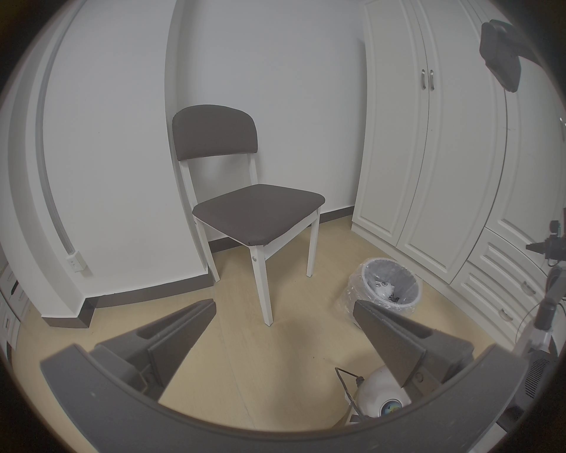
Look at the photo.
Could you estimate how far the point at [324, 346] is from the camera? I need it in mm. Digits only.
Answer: 467
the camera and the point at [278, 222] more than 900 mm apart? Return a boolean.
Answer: False
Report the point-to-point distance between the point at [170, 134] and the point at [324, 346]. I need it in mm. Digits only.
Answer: 937
